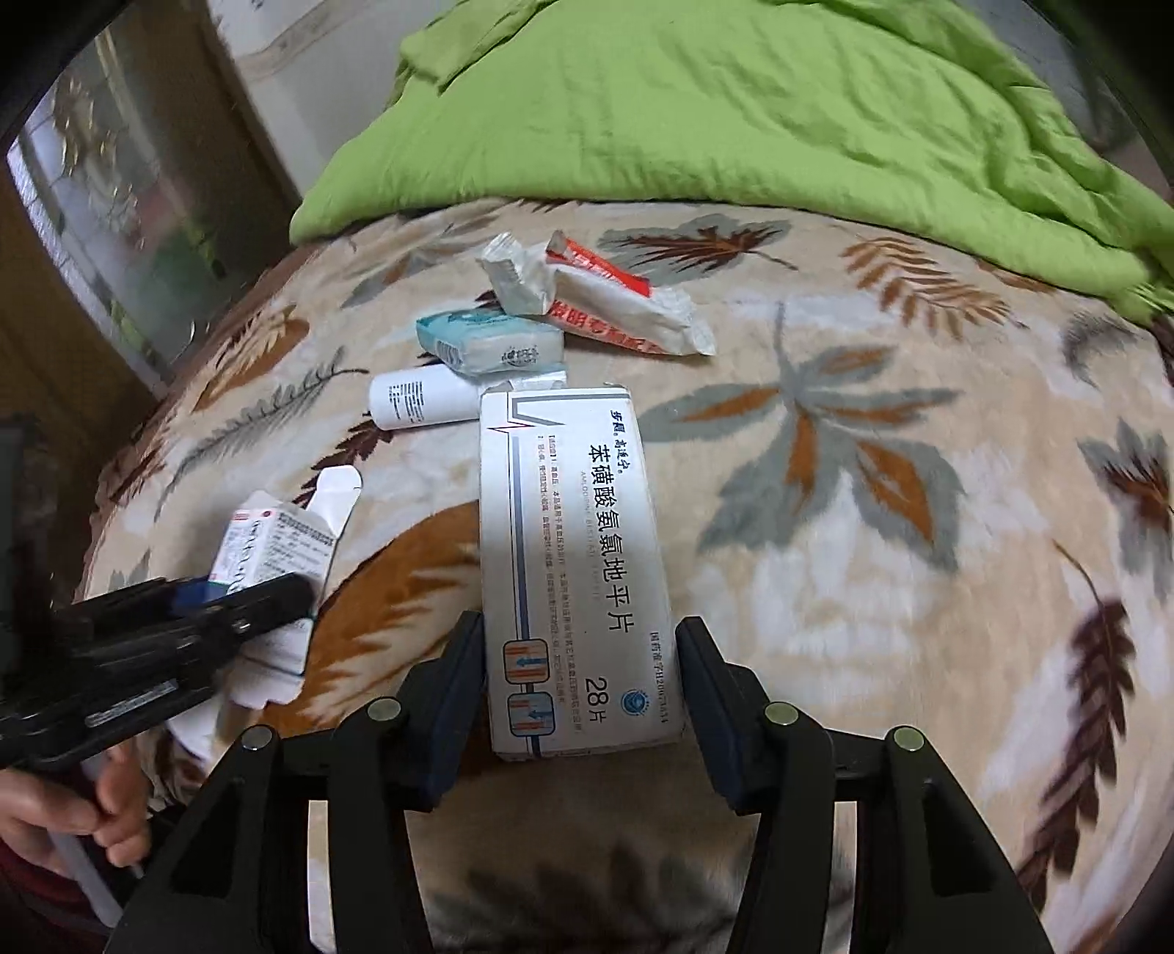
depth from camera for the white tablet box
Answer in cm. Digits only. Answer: 11.9
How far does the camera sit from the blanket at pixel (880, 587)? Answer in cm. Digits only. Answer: 13.0
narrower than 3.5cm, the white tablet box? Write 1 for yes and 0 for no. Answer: 0
